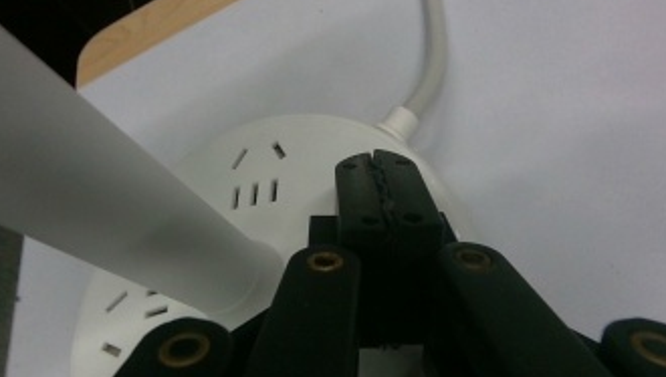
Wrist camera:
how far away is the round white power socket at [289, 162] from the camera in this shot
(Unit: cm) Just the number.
13.4
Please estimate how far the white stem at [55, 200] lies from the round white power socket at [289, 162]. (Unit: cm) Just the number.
7.5
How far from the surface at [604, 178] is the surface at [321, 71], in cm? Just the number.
11.6
